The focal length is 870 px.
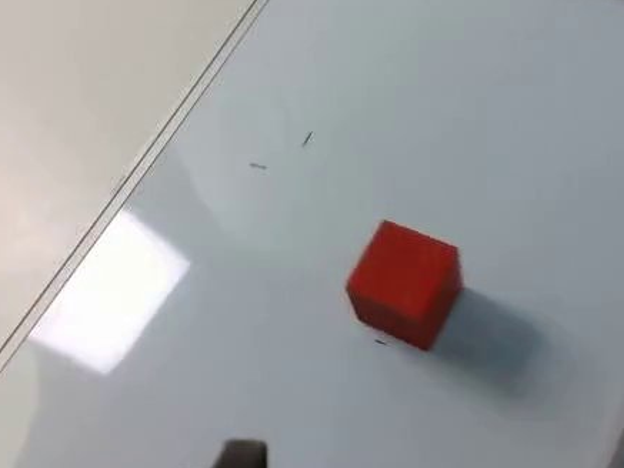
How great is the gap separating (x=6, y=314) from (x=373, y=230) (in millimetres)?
262

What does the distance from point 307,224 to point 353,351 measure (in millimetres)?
98

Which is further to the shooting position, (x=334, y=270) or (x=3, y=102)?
(x=3, y=102)

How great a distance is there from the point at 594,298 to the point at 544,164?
0.097m

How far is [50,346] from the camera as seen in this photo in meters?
0.577

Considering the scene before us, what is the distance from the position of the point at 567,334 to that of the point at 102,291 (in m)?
0.302

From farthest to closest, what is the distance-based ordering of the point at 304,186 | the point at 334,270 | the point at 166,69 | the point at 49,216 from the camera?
the point at 166,69, the point at 49,216, the point at 304,186, the point at 334,270

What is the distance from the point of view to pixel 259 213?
0.586 meters

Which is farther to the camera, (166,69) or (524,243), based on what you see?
(166,69)

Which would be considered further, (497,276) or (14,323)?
(14,323)

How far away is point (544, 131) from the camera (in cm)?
56.2

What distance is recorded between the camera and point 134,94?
26.67 inches

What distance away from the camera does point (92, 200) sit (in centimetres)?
63.6

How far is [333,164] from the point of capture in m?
0.591

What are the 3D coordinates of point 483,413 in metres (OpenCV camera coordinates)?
(0.095, 0.100, 0.481)

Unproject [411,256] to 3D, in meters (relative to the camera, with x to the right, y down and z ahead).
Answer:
(0.055, 0.012, 0.479)

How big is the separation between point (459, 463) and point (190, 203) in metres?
0.258

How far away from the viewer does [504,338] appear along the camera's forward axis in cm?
50.0

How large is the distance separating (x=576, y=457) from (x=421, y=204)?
0.598 feet

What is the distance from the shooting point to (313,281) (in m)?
0.550

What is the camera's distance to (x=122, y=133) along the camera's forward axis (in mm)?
661

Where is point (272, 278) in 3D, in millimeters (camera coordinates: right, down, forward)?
(-26, 29, 558)

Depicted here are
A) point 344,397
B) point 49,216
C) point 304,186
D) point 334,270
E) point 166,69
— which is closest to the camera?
point 344,397
